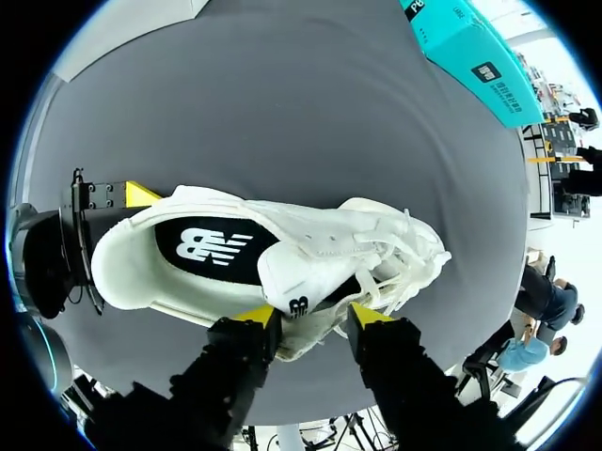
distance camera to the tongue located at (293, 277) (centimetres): 10.5
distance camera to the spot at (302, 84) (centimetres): 17.3
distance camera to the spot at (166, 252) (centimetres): 12.3
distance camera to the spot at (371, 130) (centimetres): 19.9
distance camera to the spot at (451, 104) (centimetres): 23.3
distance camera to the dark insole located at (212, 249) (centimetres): 13.2
